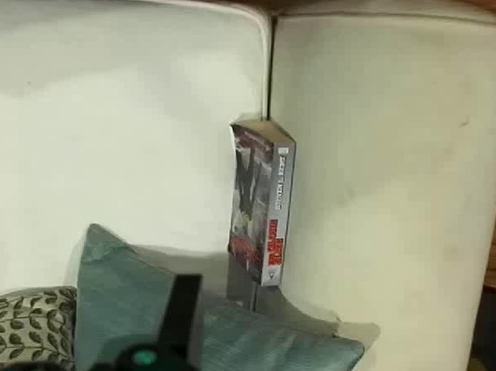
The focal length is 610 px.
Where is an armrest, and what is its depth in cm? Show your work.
Location: (394, 71)
Endpoints: (291, 214), (494, 214)
Apparent size = 494 - 291 = 203 px
Real size ≈ 20.5 cm
Distance from the camera = focal length · real size / apparent size = 610 · 20.5 / 203 = 61.6 cm
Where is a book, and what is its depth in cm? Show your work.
Location: (264, 145)
Endpoints: (259, 284), (264, 121)
Apparent size = √((264 - 259)² + (284 - 121)²) = 163 px
Real size ≈ 19.1 cm
Distance from the camera = focal length · real size / apparent size = 610 · 19.1 / 163 = 71.5 cm
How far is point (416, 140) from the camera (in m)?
0.574
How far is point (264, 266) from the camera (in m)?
0.709
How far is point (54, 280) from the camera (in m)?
0.809
